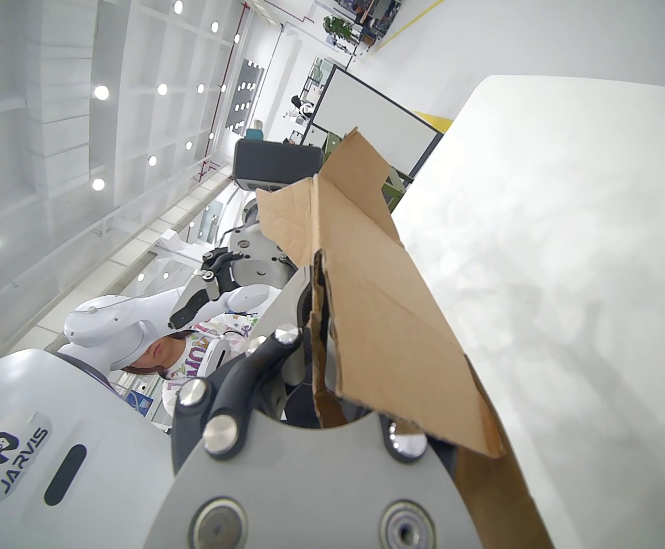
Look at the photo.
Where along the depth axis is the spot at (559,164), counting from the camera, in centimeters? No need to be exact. 25 centimeters from the camera.
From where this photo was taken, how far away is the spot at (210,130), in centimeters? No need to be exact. Its depth is about 644 centimeters.
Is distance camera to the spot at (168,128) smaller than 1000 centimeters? Yep
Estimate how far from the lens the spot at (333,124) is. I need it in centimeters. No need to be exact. Estimated at 144 centimeters.
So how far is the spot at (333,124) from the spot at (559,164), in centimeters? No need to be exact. That's roughly 138 centimeters.
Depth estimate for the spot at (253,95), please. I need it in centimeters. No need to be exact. It's roughly 593 centimeters from the lens.
